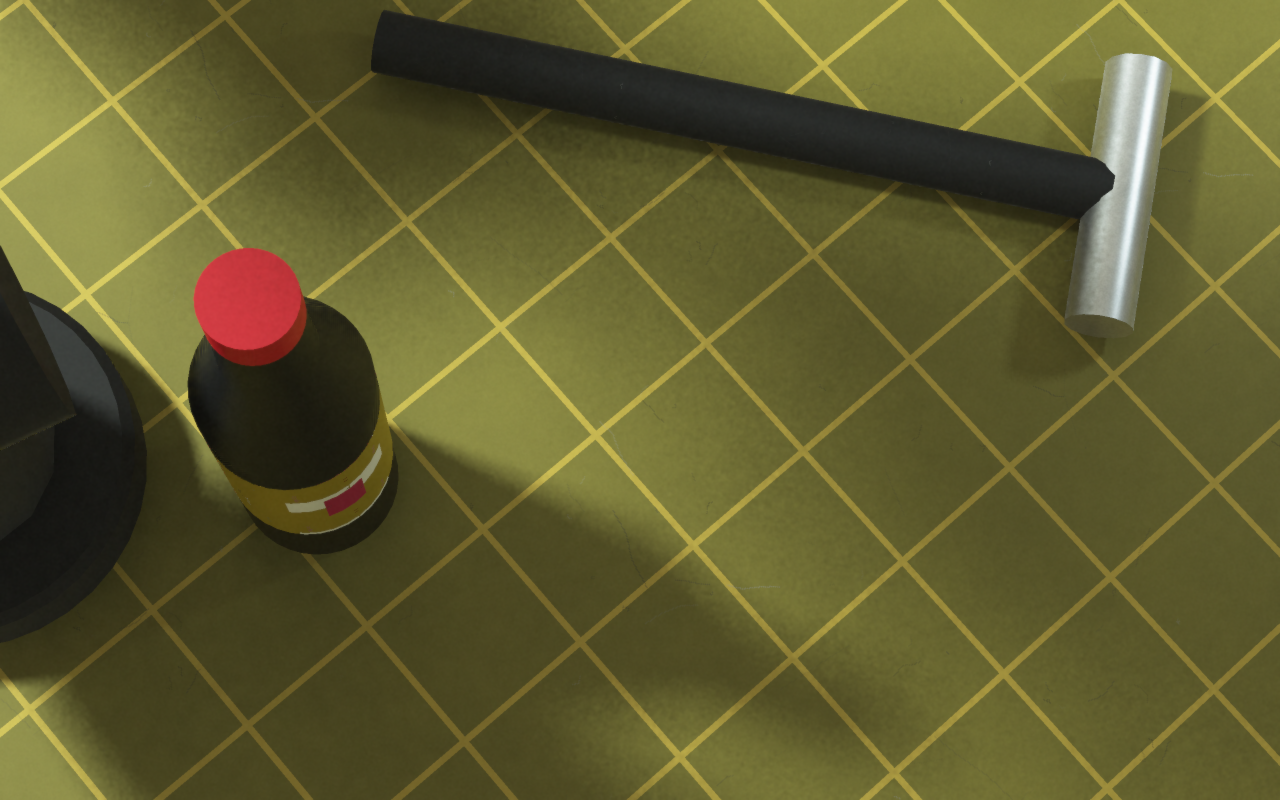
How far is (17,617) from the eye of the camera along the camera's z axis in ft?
2.65

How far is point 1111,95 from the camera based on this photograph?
0.89 m

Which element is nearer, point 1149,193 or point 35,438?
point 35,438

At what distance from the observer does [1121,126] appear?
2.898ft

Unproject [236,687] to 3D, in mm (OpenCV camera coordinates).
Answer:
(-150, 107, 837)

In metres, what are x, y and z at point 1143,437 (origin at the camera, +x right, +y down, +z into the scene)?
(0.196, 0.015, 0.878)

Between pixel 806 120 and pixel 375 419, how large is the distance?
0.767 ft

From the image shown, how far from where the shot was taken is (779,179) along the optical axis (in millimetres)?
897

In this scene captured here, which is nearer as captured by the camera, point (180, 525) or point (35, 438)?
point (35, 438)

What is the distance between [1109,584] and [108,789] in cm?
38.3

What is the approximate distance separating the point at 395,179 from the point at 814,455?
197mm

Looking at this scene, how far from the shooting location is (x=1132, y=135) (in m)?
0.88

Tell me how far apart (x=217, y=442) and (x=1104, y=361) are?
361 mm

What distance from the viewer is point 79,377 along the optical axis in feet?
2.71

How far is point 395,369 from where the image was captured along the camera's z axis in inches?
34.25

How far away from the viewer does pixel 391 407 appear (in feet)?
2.84

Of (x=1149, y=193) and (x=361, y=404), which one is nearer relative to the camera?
(x=361, y=404)
